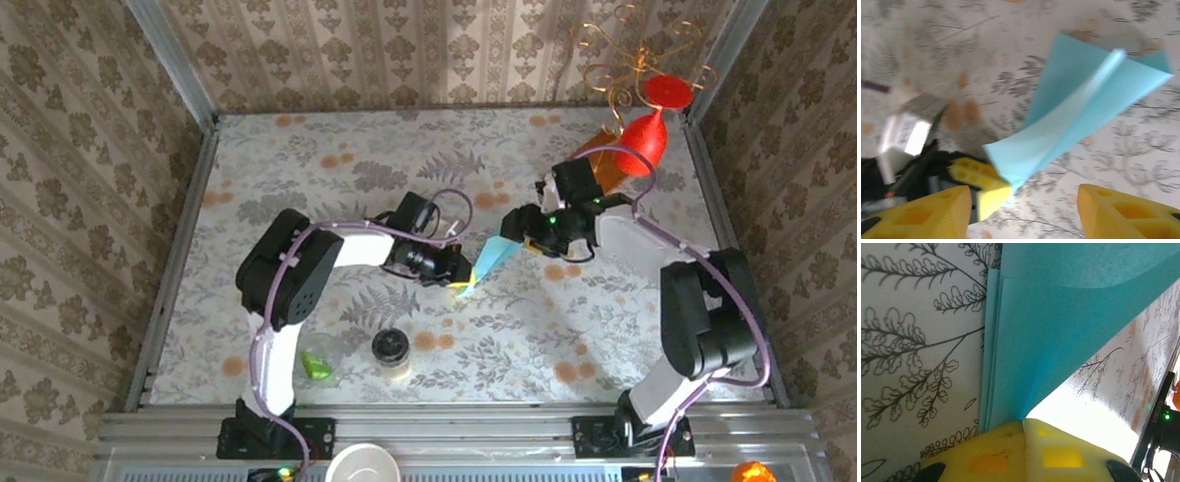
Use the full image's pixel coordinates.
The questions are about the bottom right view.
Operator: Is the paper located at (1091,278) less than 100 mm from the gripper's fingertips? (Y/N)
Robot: Y
